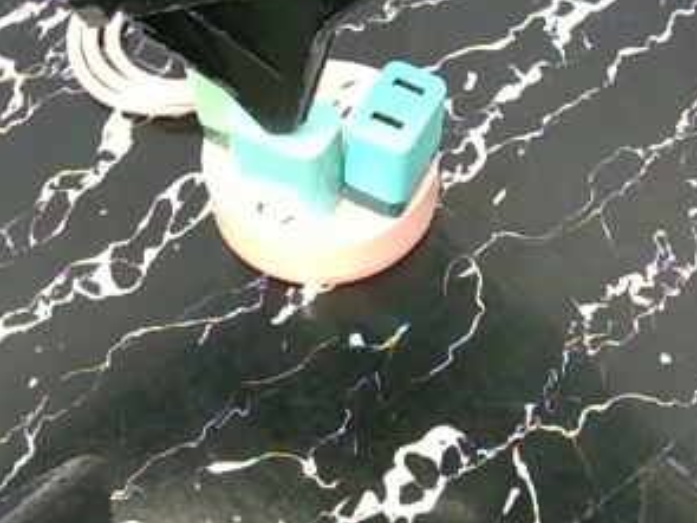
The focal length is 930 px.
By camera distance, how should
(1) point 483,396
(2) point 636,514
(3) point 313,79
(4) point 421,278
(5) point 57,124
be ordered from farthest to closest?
(5) point 57,124 → (4) point 421,278 → (1) point 483,396 → (2) point 636,514 → (3) point 313,79

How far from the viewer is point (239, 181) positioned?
38.5 centimetres

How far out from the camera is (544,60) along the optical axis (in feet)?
1.510

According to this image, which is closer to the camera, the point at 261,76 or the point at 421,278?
the point at 261,76

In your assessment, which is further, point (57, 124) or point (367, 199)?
point (57, 124)

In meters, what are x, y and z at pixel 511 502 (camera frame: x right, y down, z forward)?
(0.062, 0.091, 0.341)

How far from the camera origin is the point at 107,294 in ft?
1.312

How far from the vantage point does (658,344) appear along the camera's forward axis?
374 millimetres

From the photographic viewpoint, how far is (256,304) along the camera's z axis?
394mm

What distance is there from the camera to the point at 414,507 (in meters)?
0.342

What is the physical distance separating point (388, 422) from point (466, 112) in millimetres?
162

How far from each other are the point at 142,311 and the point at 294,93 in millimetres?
135

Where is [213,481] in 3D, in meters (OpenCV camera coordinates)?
(-0.052, 0.085, 0.352)

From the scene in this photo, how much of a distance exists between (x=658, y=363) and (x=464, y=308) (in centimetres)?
8.2

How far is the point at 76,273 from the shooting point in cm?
40.7

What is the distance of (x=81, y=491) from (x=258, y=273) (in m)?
0.269

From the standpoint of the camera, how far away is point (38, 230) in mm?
419

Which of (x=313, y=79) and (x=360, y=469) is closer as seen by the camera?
(x=313, y=79)

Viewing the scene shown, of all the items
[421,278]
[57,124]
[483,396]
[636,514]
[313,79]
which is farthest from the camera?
[57,124]

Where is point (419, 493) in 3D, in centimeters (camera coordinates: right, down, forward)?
(2.7, 8.8, 34.5)

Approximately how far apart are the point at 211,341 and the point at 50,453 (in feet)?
0.253

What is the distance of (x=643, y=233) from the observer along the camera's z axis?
403 millimetres

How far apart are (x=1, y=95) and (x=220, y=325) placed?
173 mm
